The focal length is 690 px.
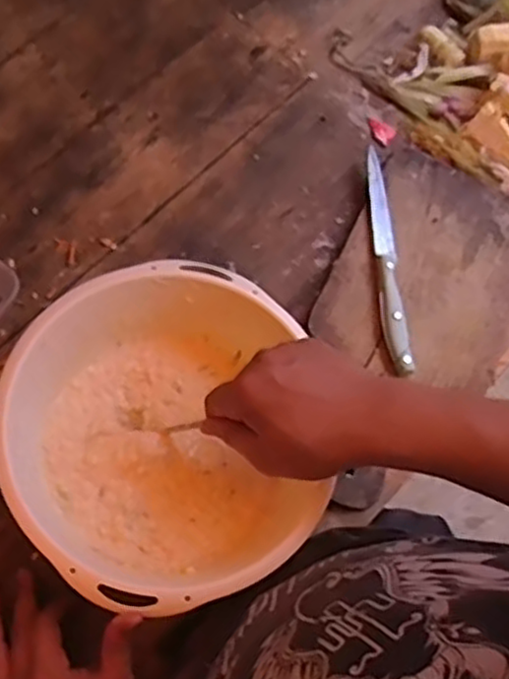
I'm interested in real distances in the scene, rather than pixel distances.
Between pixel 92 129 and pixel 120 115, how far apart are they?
32mm

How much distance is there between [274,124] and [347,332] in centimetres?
22.7

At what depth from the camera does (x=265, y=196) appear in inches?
27.00

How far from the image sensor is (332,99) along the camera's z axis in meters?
0.740

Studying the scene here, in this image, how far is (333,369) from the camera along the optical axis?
46.1cm

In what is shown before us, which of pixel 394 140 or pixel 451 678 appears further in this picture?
pixel 394 140

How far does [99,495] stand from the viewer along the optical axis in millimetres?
510

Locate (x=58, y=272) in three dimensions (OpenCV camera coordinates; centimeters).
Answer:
(-17.7, -5.9, 61.9)

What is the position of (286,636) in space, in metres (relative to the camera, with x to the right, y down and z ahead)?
(0.017, 0.155, 0.350)

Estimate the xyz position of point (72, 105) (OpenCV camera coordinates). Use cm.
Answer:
(-17.8, -22.2, 68.7)

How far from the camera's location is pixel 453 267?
2.236 feet

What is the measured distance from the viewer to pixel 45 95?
0.686m

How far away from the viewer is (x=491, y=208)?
0.712 m

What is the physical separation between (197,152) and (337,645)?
19.77 inches

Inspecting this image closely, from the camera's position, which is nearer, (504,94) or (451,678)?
(451,678)

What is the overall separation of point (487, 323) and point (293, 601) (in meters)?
0.378

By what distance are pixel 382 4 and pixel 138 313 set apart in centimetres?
45.3

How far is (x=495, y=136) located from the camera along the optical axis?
72.5 centimetres

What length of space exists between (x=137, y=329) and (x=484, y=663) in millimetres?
383

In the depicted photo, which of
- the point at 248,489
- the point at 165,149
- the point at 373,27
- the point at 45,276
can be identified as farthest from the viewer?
the point at 373,27

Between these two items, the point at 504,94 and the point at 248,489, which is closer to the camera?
the point at 248,489

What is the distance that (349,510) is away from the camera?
58.1cm

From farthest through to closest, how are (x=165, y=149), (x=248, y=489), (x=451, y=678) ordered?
(x=165, y=149) → (x=248, y=489) → (x=451, y=678)
